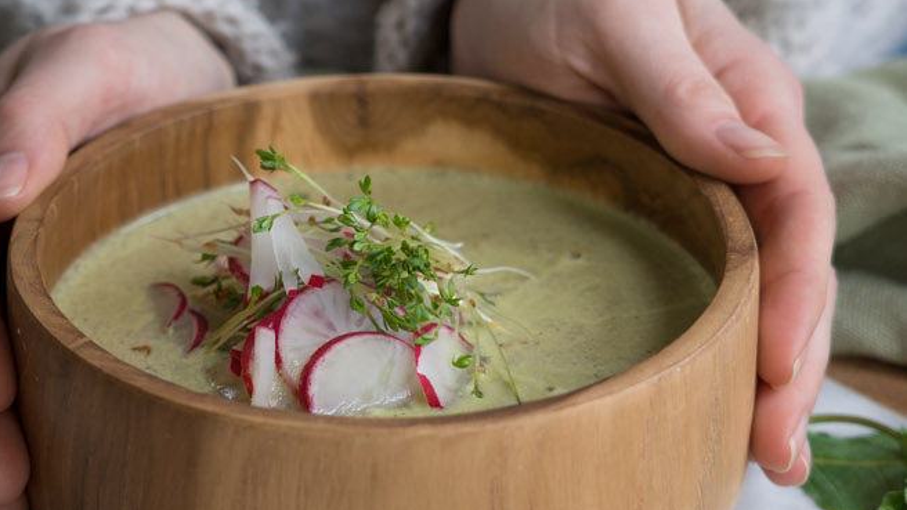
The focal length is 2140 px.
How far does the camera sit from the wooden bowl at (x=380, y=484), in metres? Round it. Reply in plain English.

The wooden bowl at (x=380, y=484) sits about 0.47 meters away.

